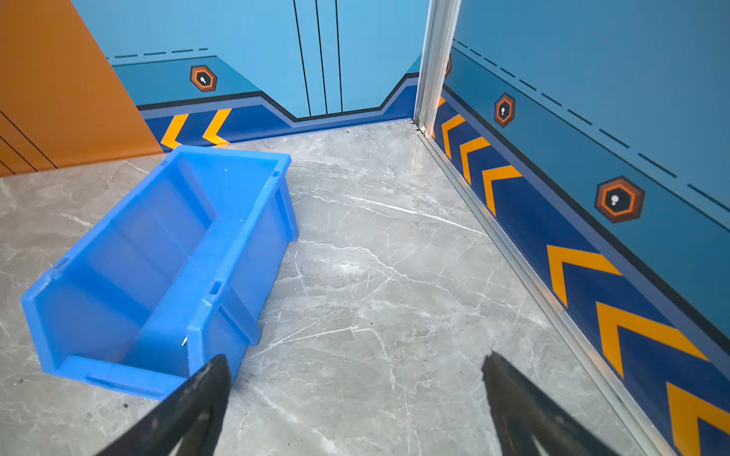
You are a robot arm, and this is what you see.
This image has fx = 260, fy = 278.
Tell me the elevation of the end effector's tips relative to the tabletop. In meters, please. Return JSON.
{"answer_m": 0.191}
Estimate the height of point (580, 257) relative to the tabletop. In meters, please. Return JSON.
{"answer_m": 0.023}
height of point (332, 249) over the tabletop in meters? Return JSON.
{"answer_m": 0.000}
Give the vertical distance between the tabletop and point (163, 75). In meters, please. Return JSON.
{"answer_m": 0.121}
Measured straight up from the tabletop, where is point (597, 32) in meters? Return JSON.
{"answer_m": 0.218}
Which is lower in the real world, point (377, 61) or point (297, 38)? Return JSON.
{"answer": "point (377, 61)"}
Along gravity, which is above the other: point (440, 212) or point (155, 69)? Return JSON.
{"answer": "point (155, 69)"}
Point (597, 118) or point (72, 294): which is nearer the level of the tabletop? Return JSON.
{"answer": "point (72, 294)"}
